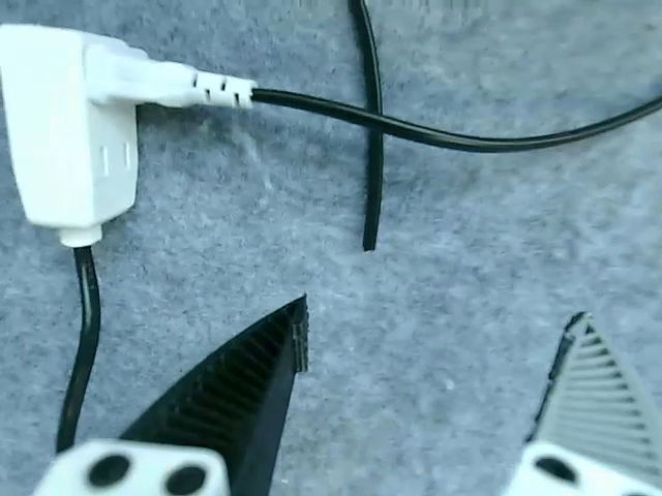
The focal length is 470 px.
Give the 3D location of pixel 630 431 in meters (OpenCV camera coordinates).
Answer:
(0.052, 0.031, 0.080)

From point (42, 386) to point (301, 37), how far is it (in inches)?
5.79

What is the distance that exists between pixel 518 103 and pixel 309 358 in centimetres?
10.1

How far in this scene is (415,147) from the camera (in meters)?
0.13

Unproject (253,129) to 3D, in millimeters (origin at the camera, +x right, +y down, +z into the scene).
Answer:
(-22, -34, 135)

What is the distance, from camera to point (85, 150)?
11.3 centimetres

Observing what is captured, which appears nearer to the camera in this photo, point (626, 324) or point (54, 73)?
point (54, 73)

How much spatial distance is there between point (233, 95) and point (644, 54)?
109 millimetres

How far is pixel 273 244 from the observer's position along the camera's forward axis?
0.14m

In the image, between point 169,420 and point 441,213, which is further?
point 441,213

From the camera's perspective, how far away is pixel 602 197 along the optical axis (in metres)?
0.14

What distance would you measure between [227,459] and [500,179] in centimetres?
10.3

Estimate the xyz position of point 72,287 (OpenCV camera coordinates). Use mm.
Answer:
(-84, 13, 153)

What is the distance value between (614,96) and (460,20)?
47 mm

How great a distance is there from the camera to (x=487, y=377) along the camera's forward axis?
0.16 meters

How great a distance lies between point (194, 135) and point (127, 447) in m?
0.09

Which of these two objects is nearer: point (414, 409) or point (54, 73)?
point (54, 73)

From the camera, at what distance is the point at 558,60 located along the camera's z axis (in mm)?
125

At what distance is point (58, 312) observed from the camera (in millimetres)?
156

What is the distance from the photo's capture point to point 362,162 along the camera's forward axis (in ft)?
0.45

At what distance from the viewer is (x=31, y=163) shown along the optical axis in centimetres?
11.4

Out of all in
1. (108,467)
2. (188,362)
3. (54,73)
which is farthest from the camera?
(188,362)

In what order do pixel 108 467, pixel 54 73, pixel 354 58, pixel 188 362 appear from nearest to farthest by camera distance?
pixel 108 467
pixel 54 73
pixel 354 58
pixel 188 362
